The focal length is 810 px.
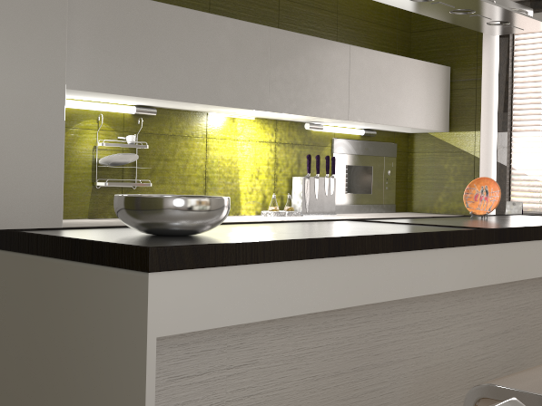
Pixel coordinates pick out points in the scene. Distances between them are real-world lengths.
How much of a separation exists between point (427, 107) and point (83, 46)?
2519 millimetres

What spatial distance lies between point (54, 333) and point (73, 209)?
174 centimetres

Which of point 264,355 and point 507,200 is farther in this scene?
point 507,200

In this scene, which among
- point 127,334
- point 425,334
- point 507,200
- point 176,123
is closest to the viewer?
point 127,334

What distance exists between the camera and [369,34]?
5.18m

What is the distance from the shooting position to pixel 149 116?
3.95 metres

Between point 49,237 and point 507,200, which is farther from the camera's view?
point 507,200

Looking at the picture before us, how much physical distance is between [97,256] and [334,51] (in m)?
2.84

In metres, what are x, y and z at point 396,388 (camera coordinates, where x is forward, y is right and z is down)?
(2.75, 0.43, 0.63)

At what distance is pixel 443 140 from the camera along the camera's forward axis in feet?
17.5

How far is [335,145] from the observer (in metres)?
4.95

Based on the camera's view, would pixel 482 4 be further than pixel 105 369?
Yes

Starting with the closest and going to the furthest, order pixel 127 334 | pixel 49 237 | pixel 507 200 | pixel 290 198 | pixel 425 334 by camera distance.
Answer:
pixel 127 334, pixel 49 237, pixel 425 334, pixel 290 198, pixel 507 200

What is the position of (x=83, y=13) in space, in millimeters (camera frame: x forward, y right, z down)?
(3283, -766, -776)

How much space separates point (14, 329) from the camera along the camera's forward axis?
2.13 metres

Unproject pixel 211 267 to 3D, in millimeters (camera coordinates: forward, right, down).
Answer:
(1854, -135, 148)

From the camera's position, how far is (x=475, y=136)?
17.0 feet

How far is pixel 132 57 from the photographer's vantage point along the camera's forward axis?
11.4 feet

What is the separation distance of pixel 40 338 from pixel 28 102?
1225 mm

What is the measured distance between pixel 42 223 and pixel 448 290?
59.6 inches

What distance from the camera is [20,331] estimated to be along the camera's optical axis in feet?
6.91

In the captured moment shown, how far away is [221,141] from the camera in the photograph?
4.30 m

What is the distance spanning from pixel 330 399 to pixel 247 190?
2.09 m
